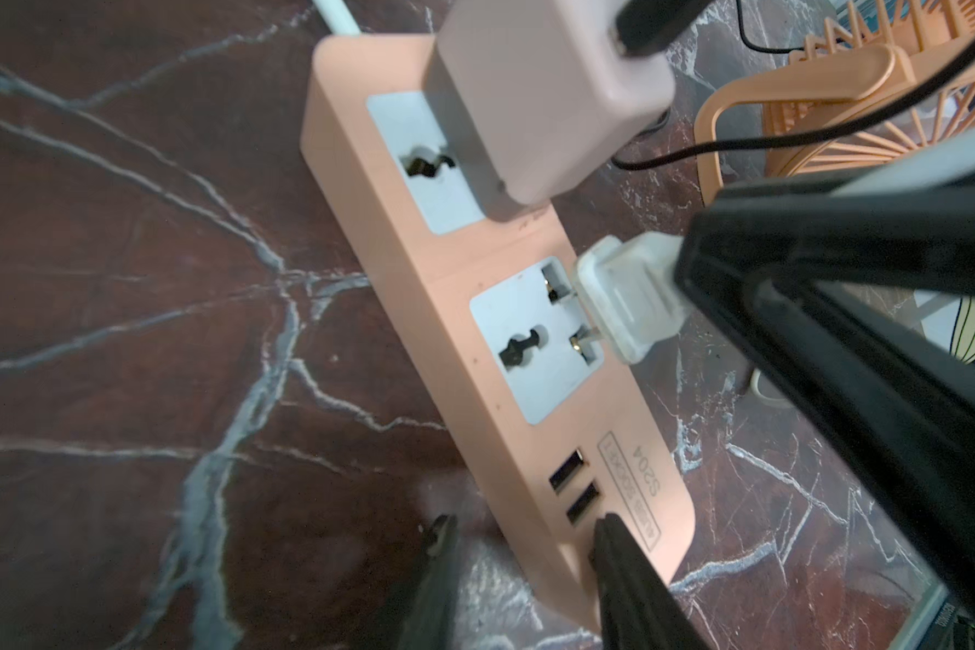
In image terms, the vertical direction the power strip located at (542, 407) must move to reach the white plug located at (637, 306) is up.
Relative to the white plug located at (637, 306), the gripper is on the left.
